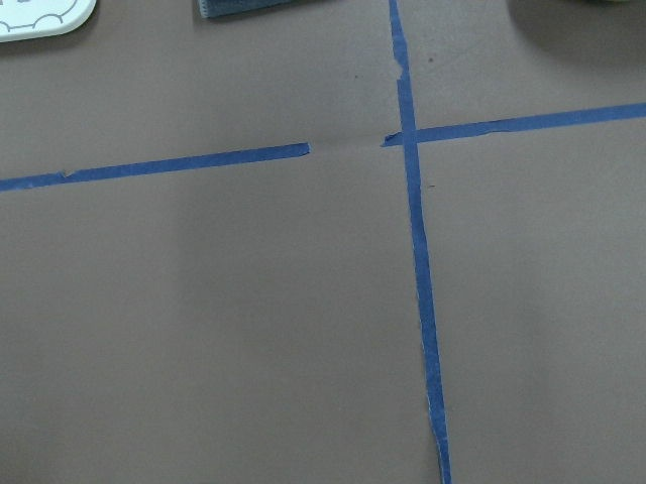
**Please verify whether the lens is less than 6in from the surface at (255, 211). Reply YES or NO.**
NO

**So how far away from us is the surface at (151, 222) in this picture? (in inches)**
about 14in

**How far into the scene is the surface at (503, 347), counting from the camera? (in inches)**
about 12in

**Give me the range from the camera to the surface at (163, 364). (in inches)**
about 13in

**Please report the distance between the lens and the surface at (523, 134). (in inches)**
about 13in

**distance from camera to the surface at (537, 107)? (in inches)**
about 13in

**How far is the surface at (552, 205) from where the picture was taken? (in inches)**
about 12in

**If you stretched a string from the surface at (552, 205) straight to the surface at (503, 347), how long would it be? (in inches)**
about 4in

